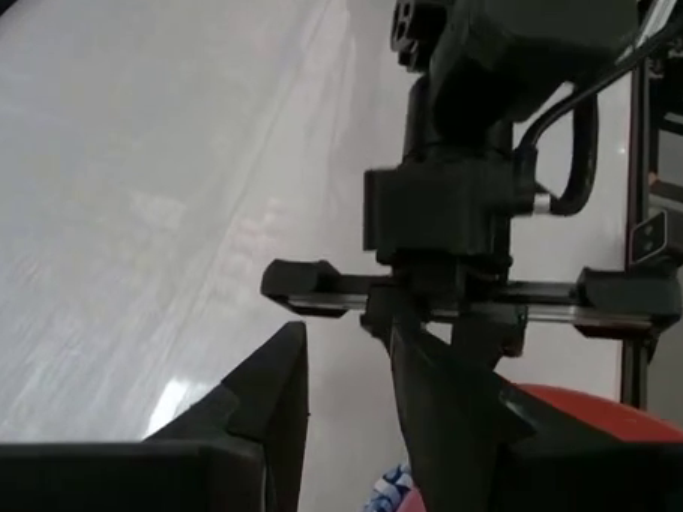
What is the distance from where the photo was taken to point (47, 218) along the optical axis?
402mm

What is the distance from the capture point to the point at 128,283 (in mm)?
391

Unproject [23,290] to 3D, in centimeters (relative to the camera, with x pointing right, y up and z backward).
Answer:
(-25.7, -2.8, -37.0)

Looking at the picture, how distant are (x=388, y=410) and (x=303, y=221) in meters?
0.180

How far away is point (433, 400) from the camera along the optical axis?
8.1cm

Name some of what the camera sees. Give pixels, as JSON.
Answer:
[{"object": "red bowl", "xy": [593, 415]}]

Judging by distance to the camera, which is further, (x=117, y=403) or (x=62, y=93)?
(x=62, y=93)

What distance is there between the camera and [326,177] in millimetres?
472

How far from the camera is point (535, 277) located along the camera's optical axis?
44.8 cm

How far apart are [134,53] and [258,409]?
0.534 metres

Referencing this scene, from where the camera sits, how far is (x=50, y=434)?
0.329 meters

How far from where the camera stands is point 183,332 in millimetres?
381

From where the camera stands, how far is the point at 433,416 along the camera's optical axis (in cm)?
8.1

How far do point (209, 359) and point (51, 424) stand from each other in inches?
4.73

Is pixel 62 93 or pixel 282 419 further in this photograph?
pixel 62 93

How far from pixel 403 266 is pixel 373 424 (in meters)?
0.207

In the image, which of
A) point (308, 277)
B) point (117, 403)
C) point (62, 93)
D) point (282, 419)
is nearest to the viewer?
point (282, 419)

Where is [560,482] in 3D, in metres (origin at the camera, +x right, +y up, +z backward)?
(0.021, -0.022, -0.048)
